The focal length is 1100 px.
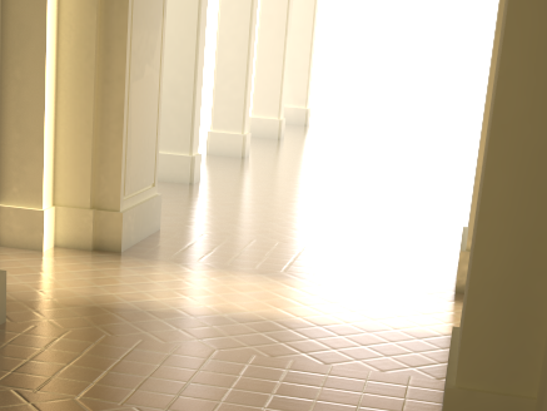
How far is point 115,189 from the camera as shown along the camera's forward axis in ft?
38.0

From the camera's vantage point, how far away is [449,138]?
90.8 feet

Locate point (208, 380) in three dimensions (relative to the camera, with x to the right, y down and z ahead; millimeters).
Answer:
(-460, 1233, 7665)

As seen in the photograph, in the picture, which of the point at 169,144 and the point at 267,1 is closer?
the point at 169,144

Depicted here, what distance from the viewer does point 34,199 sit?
11.3 meters

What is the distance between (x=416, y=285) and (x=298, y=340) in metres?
2.68

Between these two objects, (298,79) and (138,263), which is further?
(298,79)

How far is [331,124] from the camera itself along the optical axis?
2891cm

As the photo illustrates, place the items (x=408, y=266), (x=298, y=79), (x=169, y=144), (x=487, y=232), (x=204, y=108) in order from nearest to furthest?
1. (x=487, y=232)
2. (x=408, y=266)
3. (x=169, y=144)
4. (x=298, y=79)
5. (x=204, y=108)

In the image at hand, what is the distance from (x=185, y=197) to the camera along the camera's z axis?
15.6 m

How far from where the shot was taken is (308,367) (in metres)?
8.16

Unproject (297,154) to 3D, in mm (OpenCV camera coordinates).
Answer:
(455, -957, 21708)

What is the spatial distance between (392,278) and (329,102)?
86.1 feet

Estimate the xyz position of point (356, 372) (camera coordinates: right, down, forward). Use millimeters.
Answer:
(619, 1247, 8132)

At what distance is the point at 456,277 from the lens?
11738 millimetres

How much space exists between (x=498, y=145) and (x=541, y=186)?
334 millimetres

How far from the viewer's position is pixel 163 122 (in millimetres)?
16764

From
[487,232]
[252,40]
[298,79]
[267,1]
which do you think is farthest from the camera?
[298,79]

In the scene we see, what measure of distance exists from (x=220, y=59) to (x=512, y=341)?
1445 centimetres

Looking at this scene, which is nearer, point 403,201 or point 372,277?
point 372,277

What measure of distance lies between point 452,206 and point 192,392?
9971 mm

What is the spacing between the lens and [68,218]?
11.6 meters

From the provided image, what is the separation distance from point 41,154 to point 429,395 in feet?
17.3
